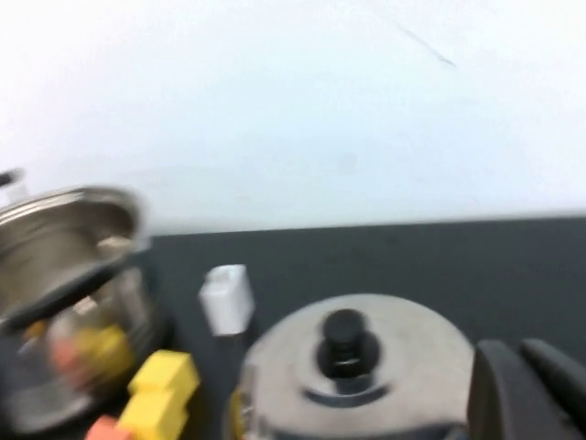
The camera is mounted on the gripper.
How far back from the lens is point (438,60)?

The camera is 55.4 cm from point (438,60).

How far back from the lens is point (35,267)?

The camera is 62.1 cm from point (35,267).

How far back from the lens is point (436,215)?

The camera is 65.3 cm from point (436,215).

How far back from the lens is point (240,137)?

The camera is 65.7 cm from point (240,137).

